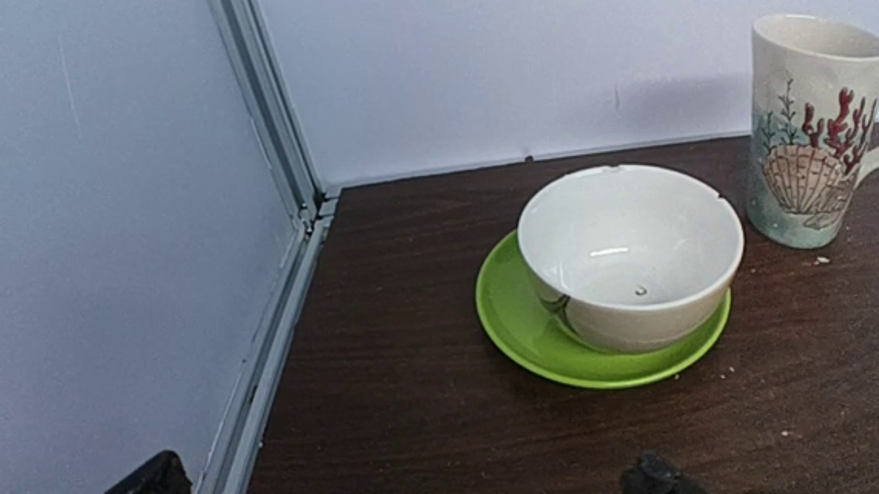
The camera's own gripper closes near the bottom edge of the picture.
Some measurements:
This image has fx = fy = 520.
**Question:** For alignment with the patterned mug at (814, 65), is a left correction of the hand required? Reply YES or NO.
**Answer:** NO

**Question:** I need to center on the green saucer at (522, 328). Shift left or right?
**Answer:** right

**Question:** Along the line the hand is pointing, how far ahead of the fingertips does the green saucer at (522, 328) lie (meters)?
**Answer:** 0.171 m

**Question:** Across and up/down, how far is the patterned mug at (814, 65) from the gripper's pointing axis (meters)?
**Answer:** right by 0.222 m / up by 0.076 m

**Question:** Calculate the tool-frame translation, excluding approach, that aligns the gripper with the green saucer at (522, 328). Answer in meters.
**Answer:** right by 0.066 m / down by 0.085 m

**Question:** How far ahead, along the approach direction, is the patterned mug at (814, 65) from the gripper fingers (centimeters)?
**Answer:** 16.7 cm

